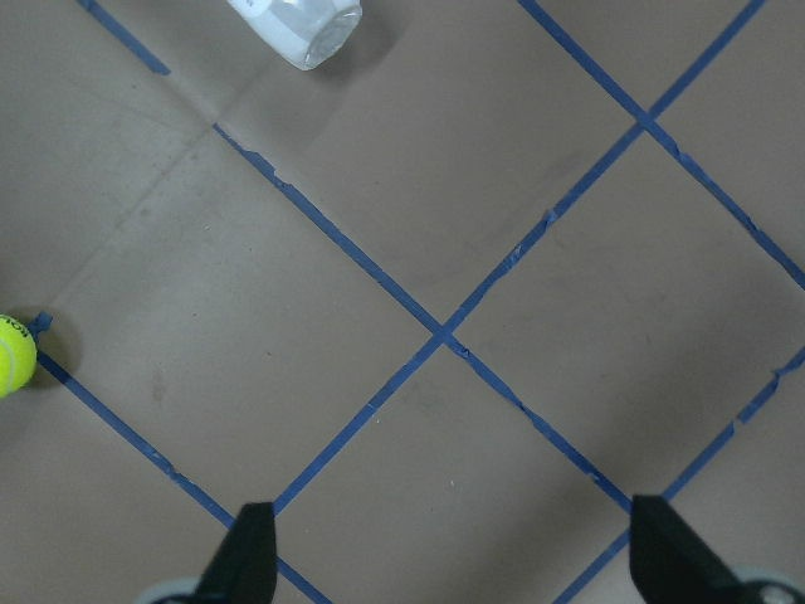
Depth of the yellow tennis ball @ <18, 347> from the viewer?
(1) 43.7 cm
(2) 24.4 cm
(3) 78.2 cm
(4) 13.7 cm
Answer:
1
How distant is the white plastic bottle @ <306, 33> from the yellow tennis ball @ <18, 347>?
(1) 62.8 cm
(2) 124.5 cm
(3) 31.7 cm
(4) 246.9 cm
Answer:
3
